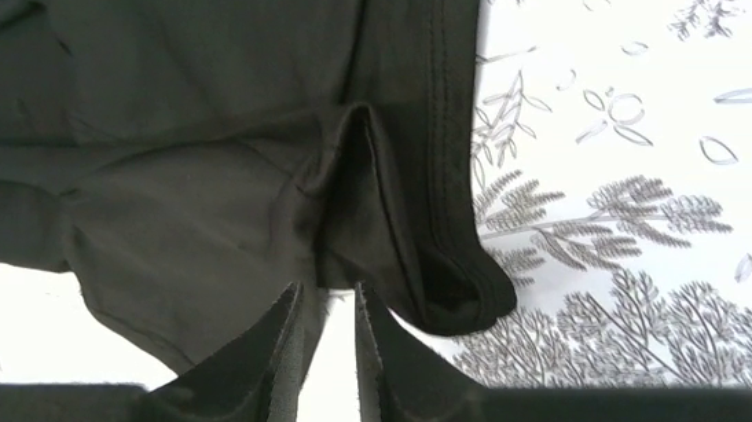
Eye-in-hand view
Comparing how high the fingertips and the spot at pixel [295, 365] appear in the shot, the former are higher.
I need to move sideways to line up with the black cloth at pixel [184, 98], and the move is 6.2 cm to the left.
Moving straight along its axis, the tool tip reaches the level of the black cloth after 10.5 cm.
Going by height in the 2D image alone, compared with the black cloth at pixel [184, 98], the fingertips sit lower.
